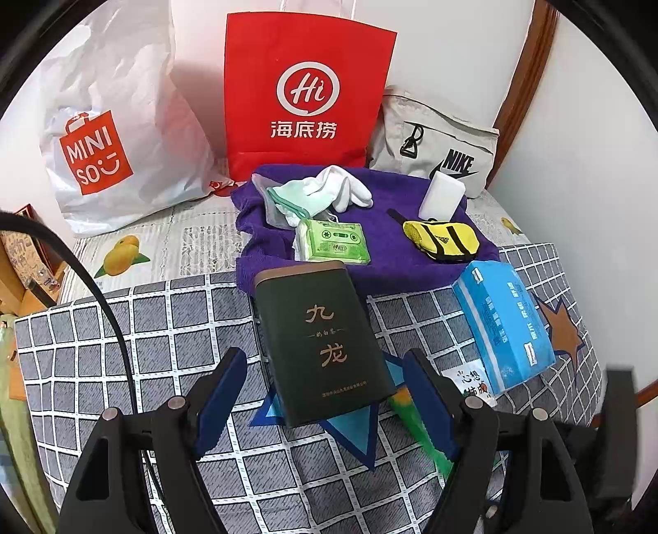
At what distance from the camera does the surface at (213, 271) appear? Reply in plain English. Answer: 10.3 in, roughly.
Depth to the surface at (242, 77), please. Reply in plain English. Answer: Depth: 9.0 in.
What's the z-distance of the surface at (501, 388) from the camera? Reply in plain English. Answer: I'd say 8.7 in.
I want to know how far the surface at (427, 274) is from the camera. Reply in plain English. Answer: 10.5 in or so.
